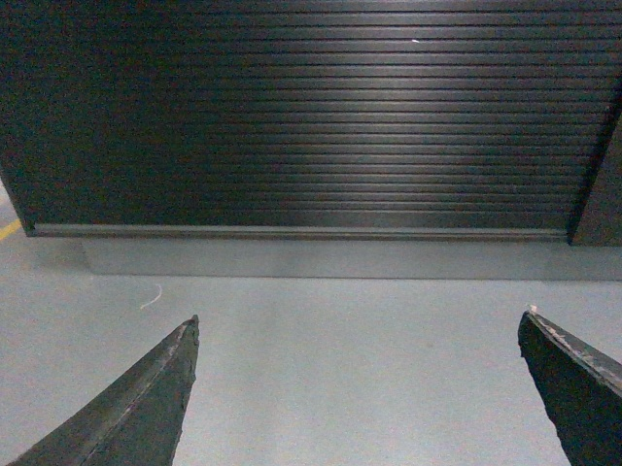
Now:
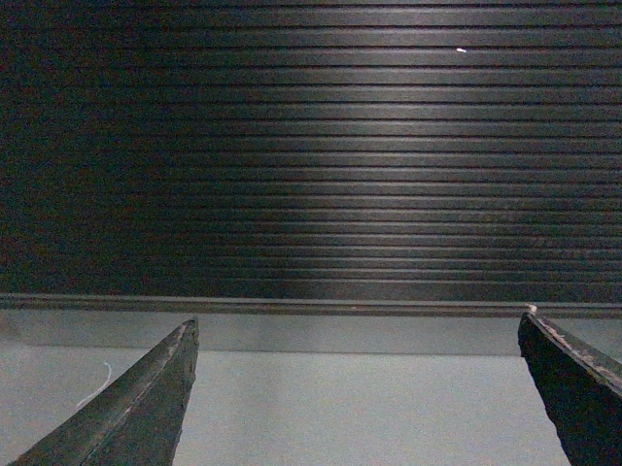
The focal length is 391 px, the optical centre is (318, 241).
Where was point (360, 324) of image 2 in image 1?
[356, 252]
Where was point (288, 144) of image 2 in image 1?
[303, 105]
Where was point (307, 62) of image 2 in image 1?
[318, 47]
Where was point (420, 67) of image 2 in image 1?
[394, 50]
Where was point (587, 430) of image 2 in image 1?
on the gripper
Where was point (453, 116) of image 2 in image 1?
[418, 84]
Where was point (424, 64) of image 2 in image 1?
[397, 47]
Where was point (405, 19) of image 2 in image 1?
[384, 17]
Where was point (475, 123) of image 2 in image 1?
[434, 89]
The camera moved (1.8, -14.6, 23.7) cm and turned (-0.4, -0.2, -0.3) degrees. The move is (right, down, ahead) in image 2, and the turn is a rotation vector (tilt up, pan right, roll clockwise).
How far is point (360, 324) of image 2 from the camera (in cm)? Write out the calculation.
Same point in image 1: (356, 252)
Lens distortion: small
With the camera's turn undone = (356, 252) rotated by (0.4, 0.2, 0.3) degrees = (357, 249)
Disparity in y = 249 - 324 = -75 px
Pixels from centre = 249 - 241 = 8 px
Depth = (focal length * move down - pixels from centre * move ahead) / disparity = (391 * (-14.6) - 8 * 23.7) / (-75) = (-5708.6 - 189.6) / (-75) = -5898.2 / (-75) = 78.6 cm
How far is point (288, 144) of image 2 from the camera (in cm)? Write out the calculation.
Same point in image 1: (303, 105)
Lens distortion: small
With the camera's turn undone = (303, 105) rotated by (0.4, 0.2, 0.3) degrees = (305, 102)
Disparity in y = 102 - 144 = -42 px
Pixels from centre = 102 - 241 = -139 px
Depth = (focal length * move down - pixels from centre * move ahead) / disparity = (391 * (-14.6) - (-139) * 23.7) / (-42) = (-5708.6 - (-3294.3)) / (-42) = -2414.3 / (-42) = 57.5 cm
